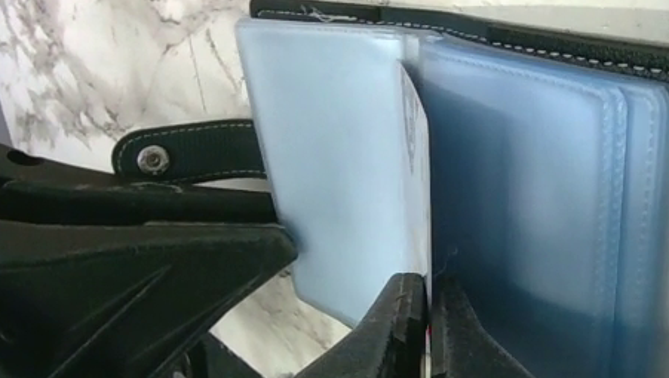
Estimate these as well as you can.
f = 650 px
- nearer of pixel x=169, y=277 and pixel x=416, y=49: pixel x=416, y=49
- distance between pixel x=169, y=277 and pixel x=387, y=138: 8cm
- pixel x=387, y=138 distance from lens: 15cm
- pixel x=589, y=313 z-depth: 12cm
